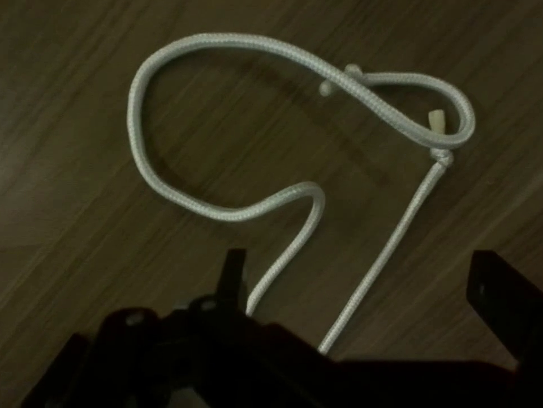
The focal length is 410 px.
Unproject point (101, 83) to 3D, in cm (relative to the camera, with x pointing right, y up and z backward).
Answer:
(-8.1, 5.8, -20.2)

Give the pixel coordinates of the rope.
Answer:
[318,199]

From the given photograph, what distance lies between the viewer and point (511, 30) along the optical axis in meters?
0.211

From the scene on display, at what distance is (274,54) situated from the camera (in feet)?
0.671

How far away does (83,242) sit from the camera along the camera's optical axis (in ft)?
0.717

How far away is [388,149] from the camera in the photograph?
220mm

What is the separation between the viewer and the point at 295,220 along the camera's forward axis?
0.225 metres

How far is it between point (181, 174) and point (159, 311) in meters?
0.078

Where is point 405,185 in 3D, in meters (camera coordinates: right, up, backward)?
(0.073, 0.010, -0.225)

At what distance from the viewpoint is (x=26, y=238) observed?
0.216 m

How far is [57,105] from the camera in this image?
0.203m

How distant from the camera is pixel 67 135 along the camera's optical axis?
0.206 m

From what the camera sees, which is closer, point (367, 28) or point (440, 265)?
point (367, 28)

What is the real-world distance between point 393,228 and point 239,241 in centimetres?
8.6

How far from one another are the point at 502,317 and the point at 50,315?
21.7 cm

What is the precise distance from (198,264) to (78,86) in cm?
10.6

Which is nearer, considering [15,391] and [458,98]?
[458,98]
